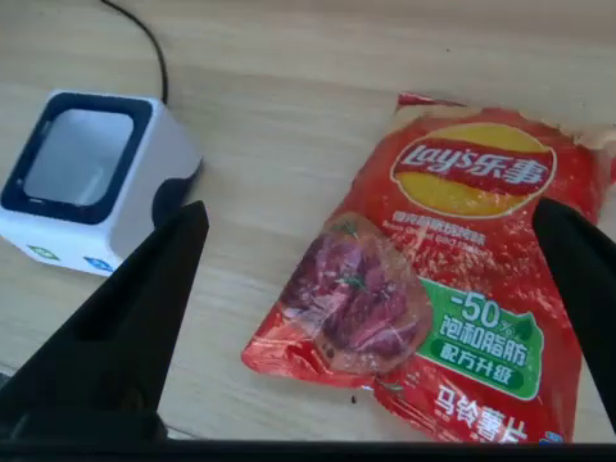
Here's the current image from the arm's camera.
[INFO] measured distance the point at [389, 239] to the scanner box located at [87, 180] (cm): 19.8
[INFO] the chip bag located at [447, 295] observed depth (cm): 17.9
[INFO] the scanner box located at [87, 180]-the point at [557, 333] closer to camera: point at [557, 333]
